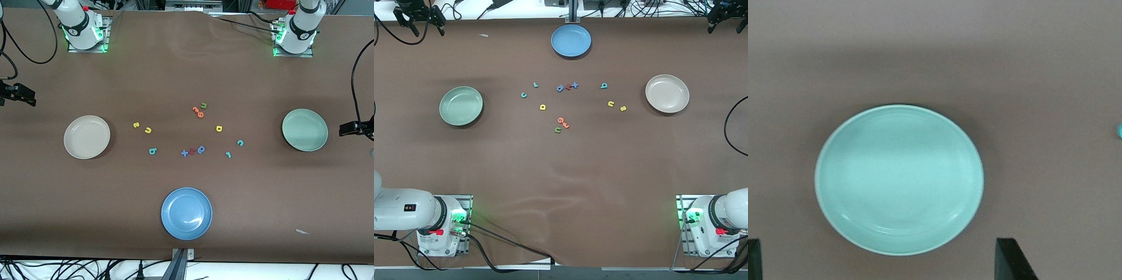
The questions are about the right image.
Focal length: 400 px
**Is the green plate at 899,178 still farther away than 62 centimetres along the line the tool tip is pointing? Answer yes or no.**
No

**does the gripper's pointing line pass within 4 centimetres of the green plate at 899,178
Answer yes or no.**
No

